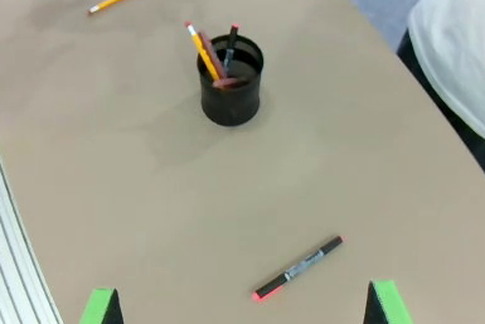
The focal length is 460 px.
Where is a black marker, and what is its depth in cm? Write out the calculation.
Pixel: (297, 269)
Opposite edges: (255, 298), (340, 238)
Span in the image = sqrt((340 - 255)^2 + (298 - 238)^2) = 104 px
True span ≈ 13.0 cm
Distance = focal length * true span / span in the image = 460 * 13.0 / 104 = 57.5 cm
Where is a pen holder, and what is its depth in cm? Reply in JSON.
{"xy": [231, 92], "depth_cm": 54.4}
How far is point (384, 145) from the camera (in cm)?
61.6
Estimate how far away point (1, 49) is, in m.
0.678
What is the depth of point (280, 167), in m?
0.604
